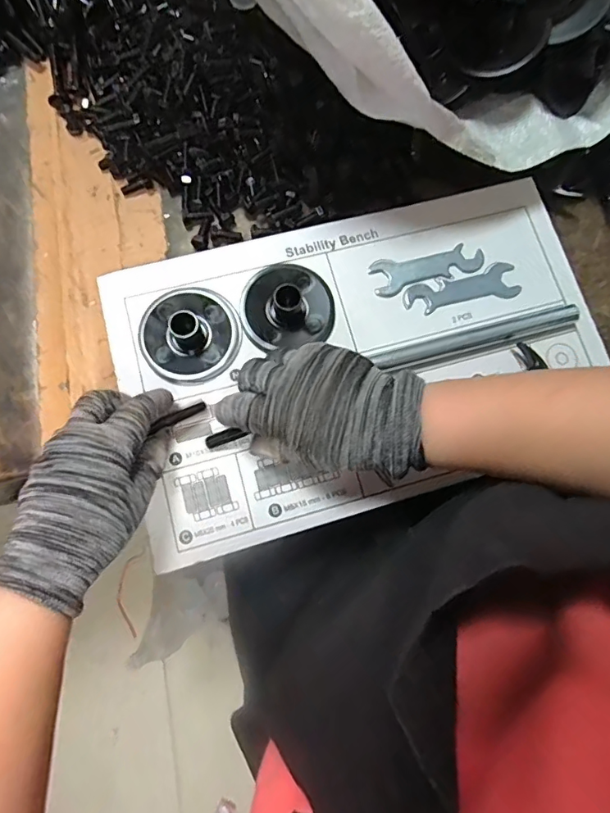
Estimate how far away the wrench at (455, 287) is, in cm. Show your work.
Edges: (403, 299), (514, 269)
Actual span across the view ~ 9.2 cm
Span in the image = sqrt((514 - 403)**2 + (299 - 269)**2) = 115 px
Focal length ~ 490 px
Distance = focal length * actual span / span in the image = 490 * 9.2 / 115 = 39.2 cm
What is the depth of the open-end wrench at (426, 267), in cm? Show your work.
Edges: (375, 292), (485, 259)
Actual span across the view ~ 9.2 cm
Span in the image = sqrt((485 - 375)**2 + (292 - 259)**2) = 115 px
Distance = focal length * actual span / span in the image = 490 * 9.2 / 115 = 39.2 cm
